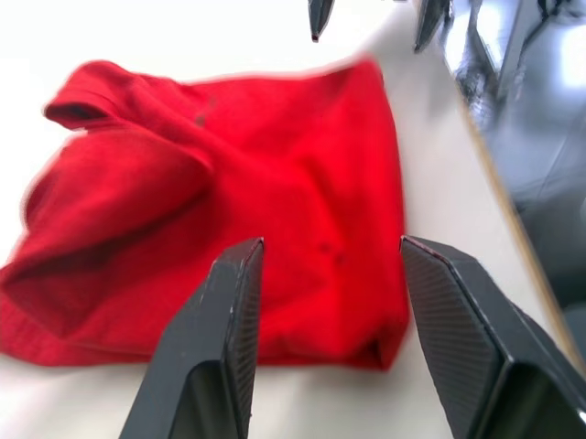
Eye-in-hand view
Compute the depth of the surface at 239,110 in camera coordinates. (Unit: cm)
22.0 centimetres
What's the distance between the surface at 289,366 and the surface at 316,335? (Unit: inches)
0.7 inches
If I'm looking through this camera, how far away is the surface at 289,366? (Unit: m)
0.128 metres
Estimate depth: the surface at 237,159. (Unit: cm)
18.9 centimetres
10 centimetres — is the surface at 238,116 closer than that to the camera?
No
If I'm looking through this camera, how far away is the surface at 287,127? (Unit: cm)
20.5 centimetres
